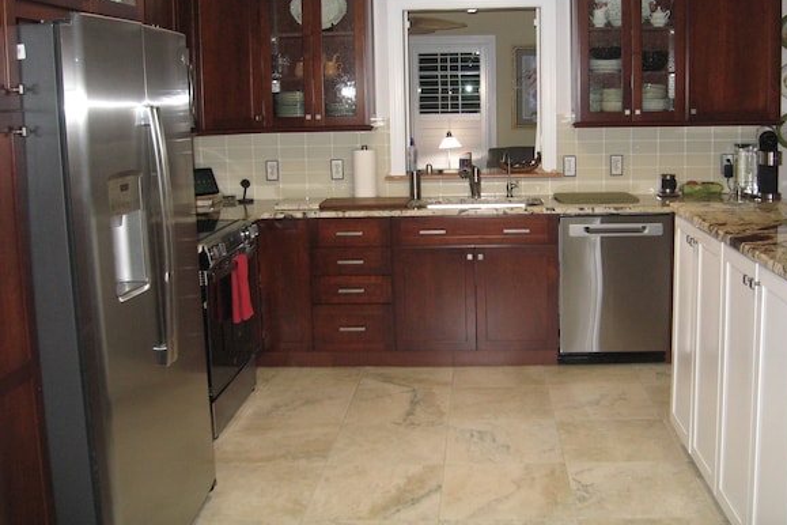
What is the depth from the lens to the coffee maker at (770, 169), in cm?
360.5
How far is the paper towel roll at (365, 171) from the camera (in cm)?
453.1
